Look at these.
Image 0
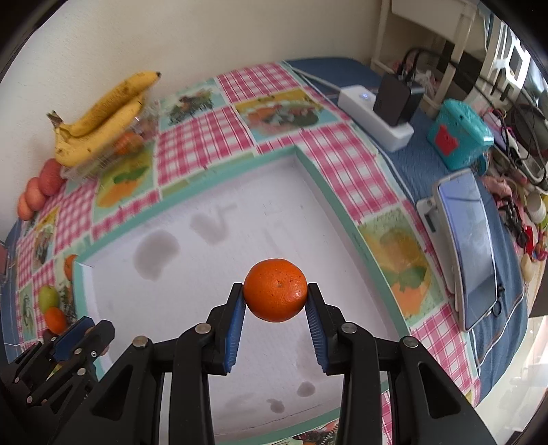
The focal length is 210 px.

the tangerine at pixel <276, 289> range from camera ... 0.10 metres
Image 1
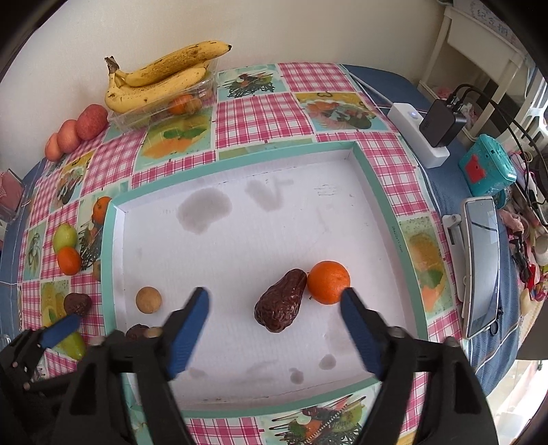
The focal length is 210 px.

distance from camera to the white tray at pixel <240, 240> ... 0.20 metres
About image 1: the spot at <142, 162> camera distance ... 0.24 metres
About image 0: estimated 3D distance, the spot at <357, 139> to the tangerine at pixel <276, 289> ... 0.22 metres
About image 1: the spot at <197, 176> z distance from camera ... 0.21 metres
